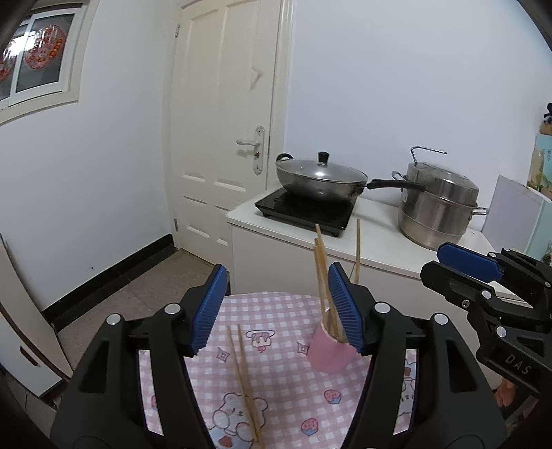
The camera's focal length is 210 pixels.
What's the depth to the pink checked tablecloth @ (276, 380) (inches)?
10.5 in
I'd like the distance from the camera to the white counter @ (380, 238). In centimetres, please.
58.8 cm
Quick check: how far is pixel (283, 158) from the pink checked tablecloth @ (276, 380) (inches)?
31.7 in
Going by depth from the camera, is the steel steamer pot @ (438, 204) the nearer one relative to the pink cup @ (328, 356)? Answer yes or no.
no
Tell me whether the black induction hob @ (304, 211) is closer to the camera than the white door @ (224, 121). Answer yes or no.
yes
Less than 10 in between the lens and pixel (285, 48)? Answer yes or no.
no
